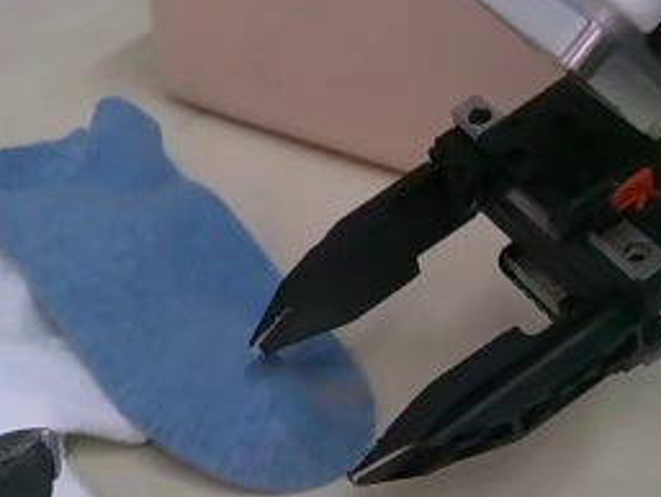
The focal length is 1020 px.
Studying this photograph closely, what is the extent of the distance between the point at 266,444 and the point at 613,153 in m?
0.113

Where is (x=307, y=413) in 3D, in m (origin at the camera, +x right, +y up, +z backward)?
(-0.006, -0.045, -0.274)

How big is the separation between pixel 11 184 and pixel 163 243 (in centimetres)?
7.8

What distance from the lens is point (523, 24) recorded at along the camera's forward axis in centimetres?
20.8

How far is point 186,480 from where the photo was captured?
26.2 centimetres

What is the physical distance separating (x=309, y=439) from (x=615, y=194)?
0.324 ft

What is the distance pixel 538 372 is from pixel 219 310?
11.2 cm

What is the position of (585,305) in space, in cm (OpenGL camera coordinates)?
(6.0, -1.4, -24.2)

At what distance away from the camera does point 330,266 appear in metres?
0.274

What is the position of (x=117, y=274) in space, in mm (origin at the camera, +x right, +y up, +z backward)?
(-66, -8, -316)

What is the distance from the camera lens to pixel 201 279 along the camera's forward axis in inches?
12.64

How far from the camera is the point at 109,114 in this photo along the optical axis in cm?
39.7

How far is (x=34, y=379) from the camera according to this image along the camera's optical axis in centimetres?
27.3

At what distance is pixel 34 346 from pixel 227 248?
0.246ft

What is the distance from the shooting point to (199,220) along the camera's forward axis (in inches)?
13.51

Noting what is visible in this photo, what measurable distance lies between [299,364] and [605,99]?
11.5 centimetres

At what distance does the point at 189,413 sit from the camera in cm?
26.5

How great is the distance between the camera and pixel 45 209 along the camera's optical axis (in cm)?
34.9
